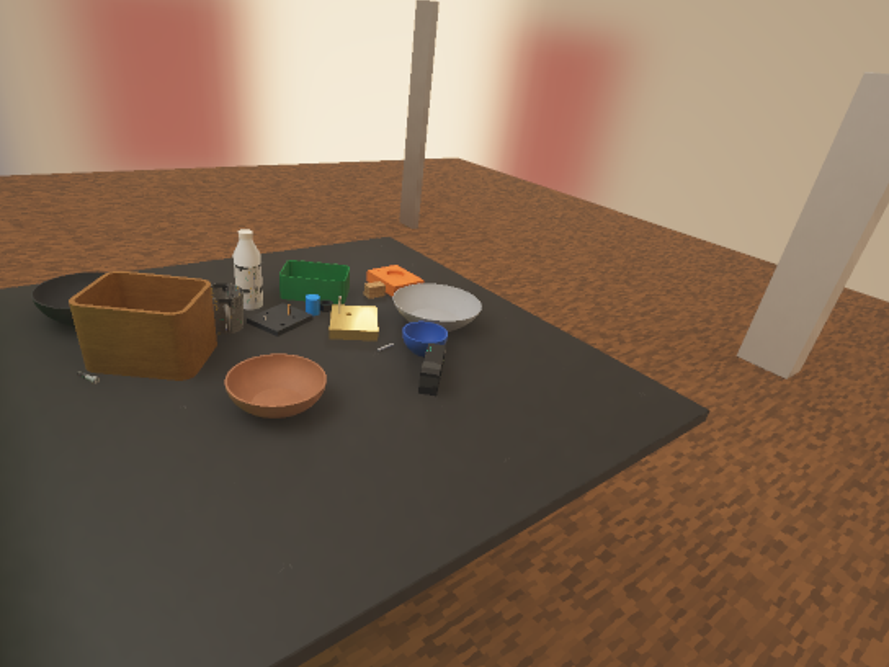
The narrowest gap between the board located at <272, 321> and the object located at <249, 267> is 38 millimeters.
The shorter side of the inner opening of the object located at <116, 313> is 146 millimeters.
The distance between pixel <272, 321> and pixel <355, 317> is 181 millimeters.
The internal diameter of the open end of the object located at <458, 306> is 206 millimeters.
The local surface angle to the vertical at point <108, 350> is 0°.
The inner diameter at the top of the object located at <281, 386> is 161 millimeters.
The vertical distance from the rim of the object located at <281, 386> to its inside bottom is 49 millimeters.
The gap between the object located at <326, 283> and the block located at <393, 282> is 72 millimeters.
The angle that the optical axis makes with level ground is 27°.
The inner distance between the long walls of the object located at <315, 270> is 105 millimeters.
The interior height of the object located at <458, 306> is 49 millimeters.
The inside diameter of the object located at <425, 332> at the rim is 89 millimeters.
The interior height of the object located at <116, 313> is 125 millimeters.
